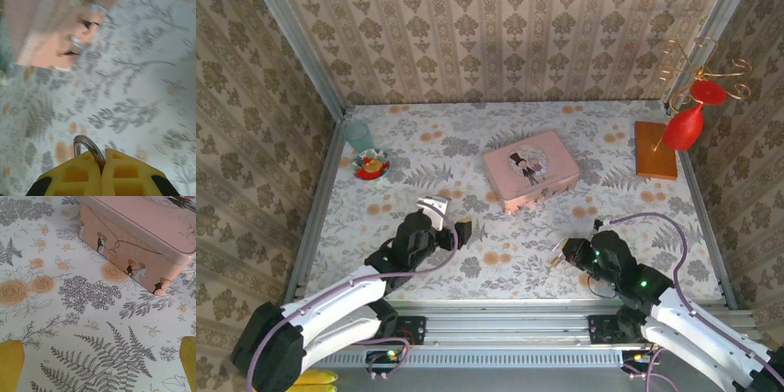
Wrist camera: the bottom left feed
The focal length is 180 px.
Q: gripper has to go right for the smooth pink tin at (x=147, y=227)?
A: yes
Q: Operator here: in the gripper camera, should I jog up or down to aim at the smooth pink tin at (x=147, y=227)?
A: up
